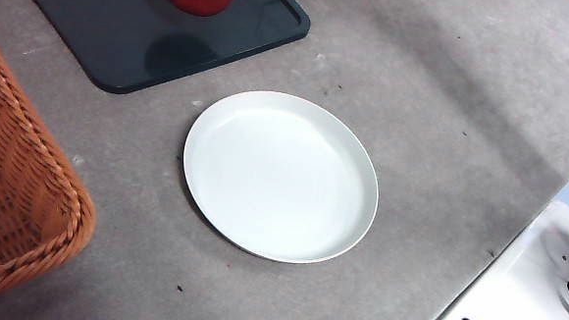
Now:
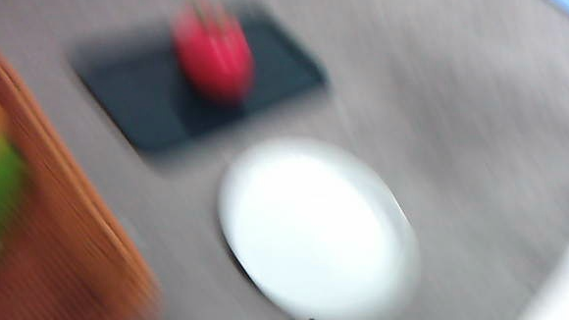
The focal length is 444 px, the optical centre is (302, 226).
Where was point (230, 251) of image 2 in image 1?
[188, 194]
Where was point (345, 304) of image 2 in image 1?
[307, 260]
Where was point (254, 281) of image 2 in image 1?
[213, 229]
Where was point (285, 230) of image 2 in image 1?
[250, 178]
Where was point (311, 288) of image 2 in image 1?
[273, 241]
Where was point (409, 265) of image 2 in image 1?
[374, 225]
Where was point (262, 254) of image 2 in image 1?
[223, 202]
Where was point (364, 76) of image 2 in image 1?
[345, 21]
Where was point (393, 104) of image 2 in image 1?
[373, 55]
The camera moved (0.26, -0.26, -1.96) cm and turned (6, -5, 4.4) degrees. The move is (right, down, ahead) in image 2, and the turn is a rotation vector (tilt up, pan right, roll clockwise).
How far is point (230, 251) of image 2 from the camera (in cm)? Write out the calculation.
Match in image 1: (188, 194)
Lens distortion: small
With the camera's turn undone = (188, 194) rotated by (-6, 5, -4.4) degrees = (228, 248)
Shift in y = 248 − 251 = -3 px, too small to triangulate
Depth ≈ 42.3 cm
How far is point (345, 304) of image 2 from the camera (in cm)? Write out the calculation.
Match in image 1: (307, 260)
Lens distortion: small
With the camera's turn undone = (307, 260) rotated by (-6, 5, -4.4) degrees = (351, 306)
Shift in x = 351 − 345 = 6 px, too small to triangulate
Depth ≈ 41.3 cm
